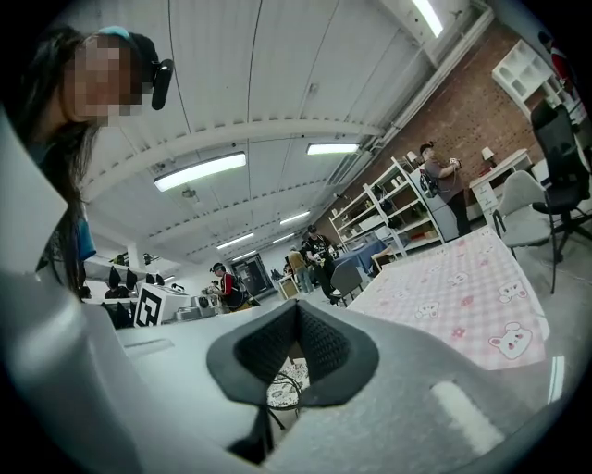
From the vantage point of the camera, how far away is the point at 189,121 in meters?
1.06

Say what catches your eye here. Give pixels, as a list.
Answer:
- floral cushion [280, 386]

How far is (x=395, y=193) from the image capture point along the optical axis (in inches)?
103.67

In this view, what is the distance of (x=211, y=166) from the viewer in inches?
55.60

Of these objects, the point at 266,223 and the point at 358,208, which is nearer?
the point at 358,208

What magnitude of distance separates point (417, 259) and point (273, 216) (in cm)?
435.8

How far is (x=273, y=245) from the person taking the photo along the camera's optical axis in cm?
573.5

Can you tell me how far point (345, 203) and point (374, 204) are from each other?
1.51 m

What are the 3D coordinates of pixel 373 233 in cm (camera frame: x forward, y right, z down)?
(340.9, 200.2, 5.0)

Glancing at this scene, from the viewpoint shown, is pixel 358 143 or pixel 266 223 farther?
pixel 266 223

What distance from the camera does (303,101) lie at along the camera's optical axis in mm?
1458

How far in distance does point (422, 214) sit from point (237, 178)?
3.56 meters

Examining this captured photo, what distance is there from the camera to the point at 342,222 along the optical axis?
445.0 cm

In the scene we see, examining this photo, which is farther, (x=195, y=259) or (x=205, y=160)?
(x=195, y=259)

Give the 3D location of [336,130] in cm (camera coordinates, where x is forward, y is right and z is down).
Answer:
(198.1, 65.2, -168.7)

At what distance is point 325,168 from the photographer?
3408 millimetres

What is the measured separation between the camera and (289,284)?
16.798ft

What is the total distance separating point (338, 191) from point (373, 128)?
243.5 cm
